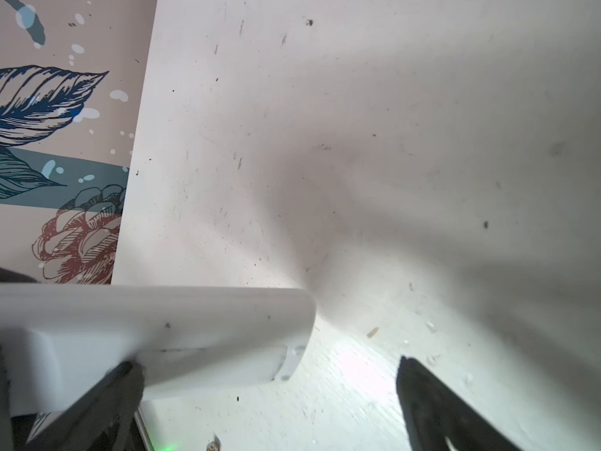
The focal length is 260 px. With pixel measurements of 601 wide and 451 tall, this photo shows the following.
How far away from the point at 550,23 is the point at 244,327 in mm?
160

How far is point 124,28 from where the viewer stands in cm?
39.4

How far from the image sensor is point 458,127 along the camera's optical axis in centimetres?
13.0

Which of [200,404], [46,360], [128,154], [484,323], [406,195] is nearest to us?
[46,360]

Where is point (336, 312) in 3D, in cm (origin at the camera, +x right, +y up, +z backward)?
(2.1, -4.9, -16.4)

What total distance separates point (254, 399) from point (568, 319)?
189 mm

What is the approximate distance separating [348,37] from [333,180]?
8.3cm

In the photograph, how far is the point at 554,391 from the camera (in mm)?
109

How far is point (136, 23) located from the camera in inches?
15.86

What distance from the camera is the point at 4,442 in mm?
77

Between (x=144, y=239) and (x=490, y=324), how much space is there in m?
0.381

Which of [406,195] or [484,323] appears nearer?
[484,323]

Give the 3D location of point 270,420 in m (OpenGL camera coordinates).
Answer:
(-0.023, -0.132, -0.193)

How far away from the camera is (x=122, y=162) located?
454 mm

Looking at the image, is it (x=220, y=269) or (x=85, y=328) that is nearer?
(x=85, y=328)

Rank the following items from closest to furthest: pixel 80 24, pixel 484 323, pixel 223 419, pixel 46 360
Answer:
pixel 46 360 < pixel 484 323 < pixel 223 419 < pixel 80 24

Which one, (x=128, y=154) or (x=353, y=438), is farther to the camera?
(x=128, y=154)

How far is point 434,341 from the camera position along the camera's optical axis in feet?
0.434

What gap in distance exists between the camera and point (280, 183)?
0.196m

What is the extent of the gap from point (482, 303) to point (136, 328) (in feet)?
0.446

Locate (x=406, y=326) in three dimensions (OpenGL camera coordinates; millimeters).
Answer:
(52, -47, -140)

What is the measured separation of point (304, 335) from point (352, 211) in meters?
0.075

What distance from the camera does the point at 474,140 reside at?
0.126m
